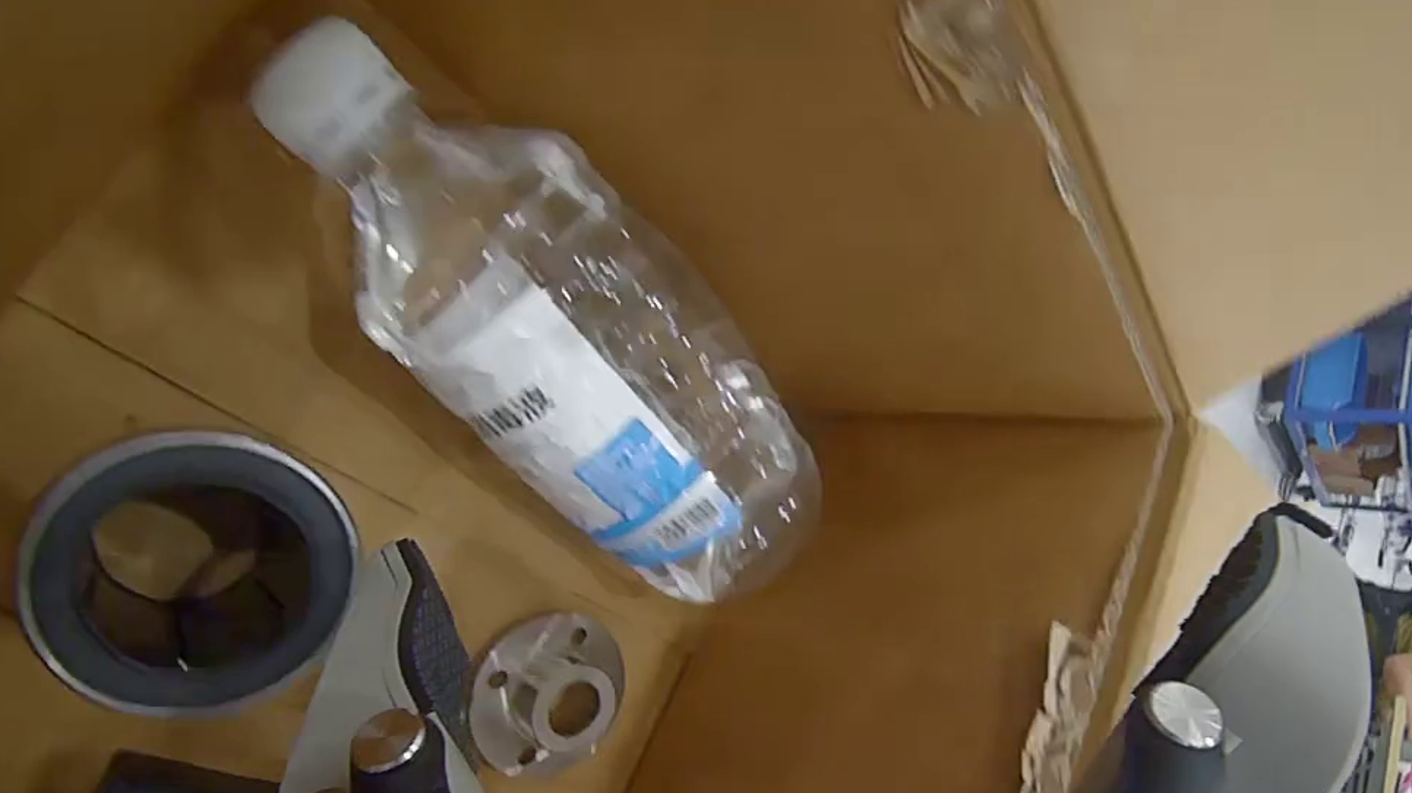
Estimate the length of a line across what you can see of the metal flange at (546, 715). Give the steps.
Physical size ≈ 5.2 cm
Edge pixels: (546, 613), (546, 776)
Size in pixels = 776 − 613 = 163 px
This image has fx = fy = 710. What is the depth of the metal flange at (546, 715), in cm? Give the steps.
Depth = focal length × physical size ÷ size in pixels = 710 × 5.2 ÷ 163 = 22.7 cm
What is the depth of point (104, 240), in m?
0.16
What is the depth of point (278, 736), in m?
0.20
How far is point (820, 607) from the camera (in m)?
0.25
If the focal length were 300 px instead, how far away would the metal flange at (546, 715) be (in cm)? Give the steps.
Depth = focal length × physical size ÷ size in pixels = 300 × 5.2 ÷ 163 = 9.6 cm
